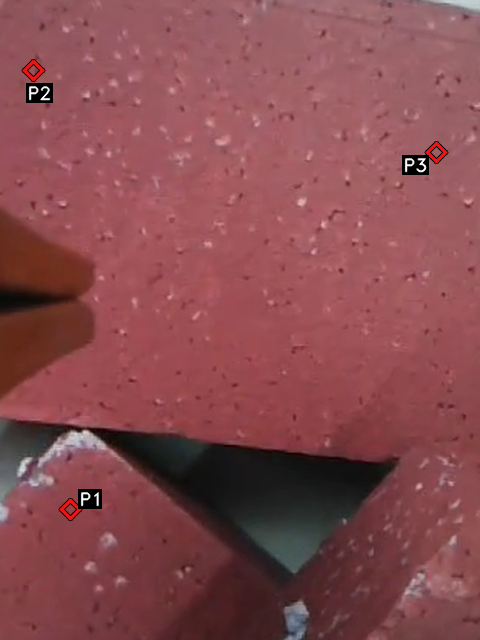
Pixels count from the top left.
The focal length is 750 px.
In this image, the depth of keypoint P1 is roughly 17.4 centimeters.
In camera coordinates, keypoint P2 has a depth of 17.7 centimeters.
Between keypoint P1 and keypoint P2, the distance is 10.3 centimeters.
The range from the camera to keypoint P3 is 19.3 centimeters.
